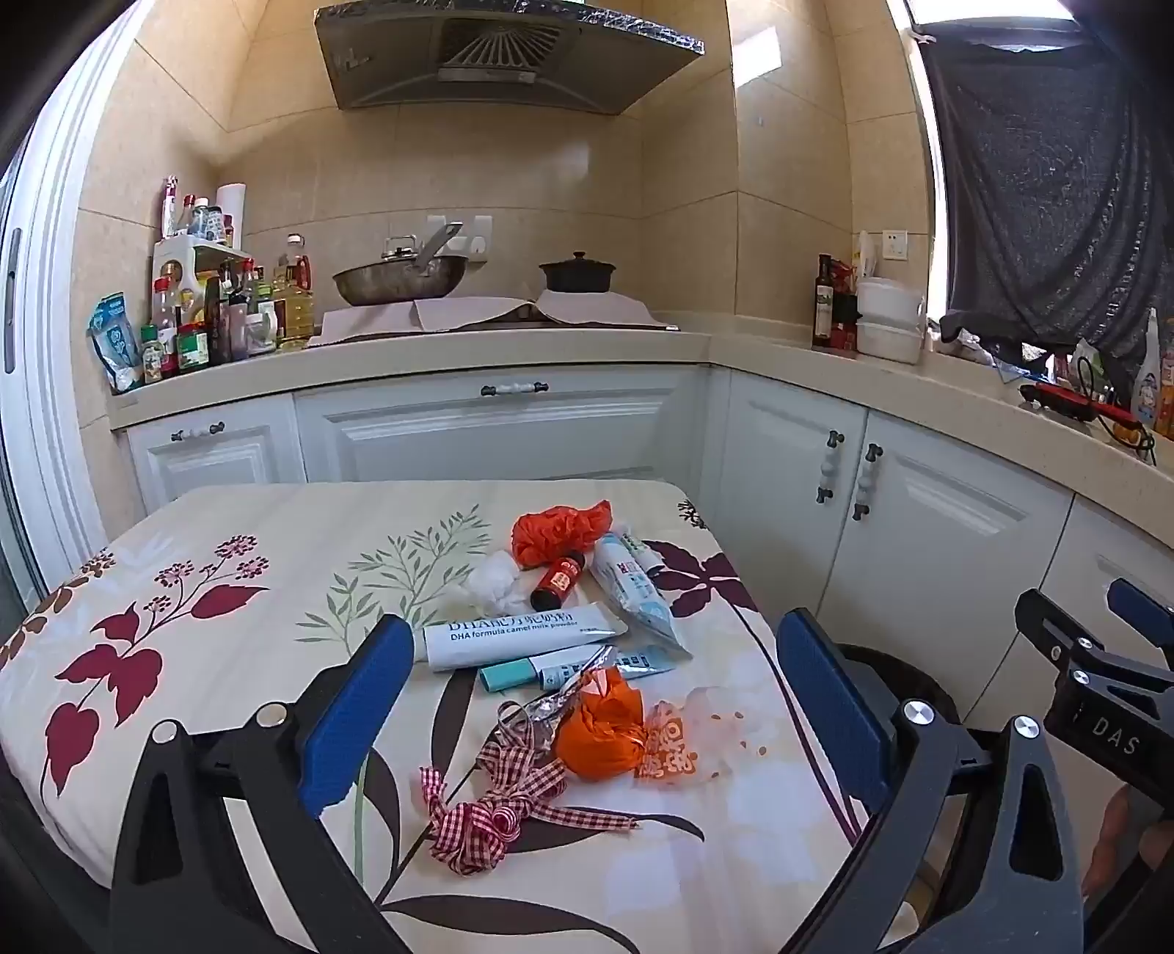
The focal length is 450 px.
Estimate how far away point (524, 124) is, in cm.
102.0
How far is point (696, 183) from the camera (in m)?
0.972
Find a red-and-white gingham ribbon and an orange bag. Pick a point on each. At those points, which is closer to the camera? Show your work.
Red-and-white gingham ribbon: pixel (470, 833), depth ~ 14.2 cm
Orange bag: pixel (548, 534), depth ~ 36.9 cm
Depths: 14.2 < 36.9
Closer to the camera: red-and-white gingham ribbon
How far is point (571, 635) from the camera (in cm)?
28.4
